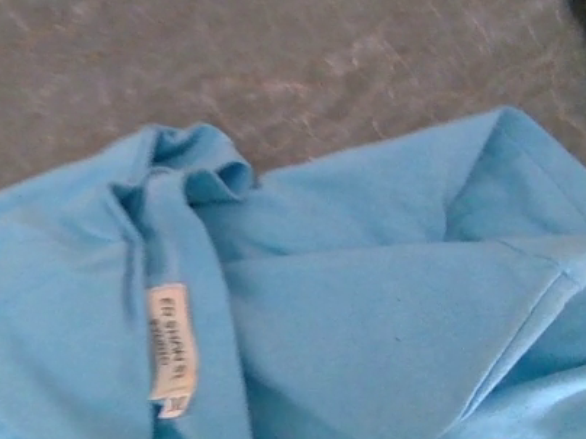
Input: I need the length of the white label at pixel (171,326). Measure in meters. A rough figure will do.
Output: about 0.04 meters
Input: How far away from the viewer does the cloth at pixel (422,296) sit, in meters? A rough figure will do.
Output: about 0.18 meters
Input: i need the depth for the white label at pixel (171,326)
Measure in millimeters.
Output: about 194 millimeters
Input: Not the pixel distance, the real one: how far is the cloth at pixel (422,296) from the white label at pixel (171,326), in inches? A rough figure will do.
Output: about 3 inches
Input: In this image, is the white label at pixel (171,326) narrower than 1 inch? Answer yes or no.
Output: yes
